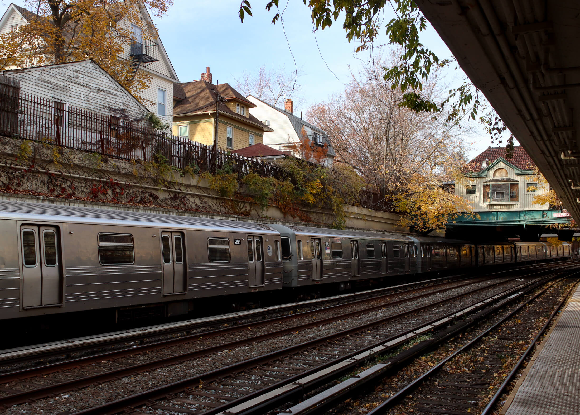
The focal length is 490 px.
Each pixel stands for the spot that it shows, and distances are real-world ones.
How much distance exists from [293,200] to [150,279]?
14.1 metres

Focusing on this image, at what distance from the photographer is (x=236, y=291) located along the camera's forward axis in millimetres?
13883

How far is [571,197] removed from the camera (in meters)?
17.4

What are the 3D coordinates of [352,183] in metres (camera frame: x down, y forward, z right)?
(-1.48, 30.09, 3.83)

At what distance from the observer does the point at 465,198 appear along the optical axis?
3791 centimetres

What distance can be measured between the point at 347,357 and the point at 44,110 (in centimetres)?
1192

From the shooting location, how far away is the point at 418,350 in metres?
9.09

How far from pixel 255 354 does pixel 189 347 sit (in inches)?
53.5

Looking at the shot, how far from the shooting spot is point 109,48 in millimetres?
25547

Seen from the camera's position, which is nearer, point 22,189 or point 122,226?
point 122,226

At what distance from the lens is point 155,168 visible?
17.1 m

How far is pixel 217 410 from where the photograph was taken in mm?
5695

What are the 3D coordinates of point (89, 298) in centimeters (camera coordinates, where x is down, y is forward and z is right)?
(180, 977, -398)

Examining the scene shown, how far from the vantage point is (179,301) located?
12359 mm

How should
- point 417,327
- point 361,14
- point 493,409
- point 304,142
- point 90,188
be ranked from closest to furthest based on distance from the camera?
point 493,409, point 361,14, point 417,327, point 90,188, point 304,142

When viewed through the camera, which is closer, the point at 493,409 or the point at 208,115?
the point at 493,409

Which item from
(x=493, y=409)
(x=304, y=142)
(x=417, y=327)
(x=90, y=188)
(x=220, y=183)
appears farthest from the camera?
(x=304, y=142)

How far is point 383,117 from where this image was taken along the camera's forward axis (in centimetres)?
3544

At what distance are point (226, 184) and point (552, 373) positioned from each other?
48.0 ft

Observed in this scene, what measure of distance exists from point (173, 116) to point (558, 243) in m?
52.4

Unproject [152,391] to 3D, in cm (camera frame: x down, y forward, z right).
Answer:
(239, 641, -178)

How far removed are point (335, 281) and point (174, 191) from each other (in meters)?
6.98

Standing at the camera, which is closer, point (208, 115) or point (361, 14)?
point (361, 14)
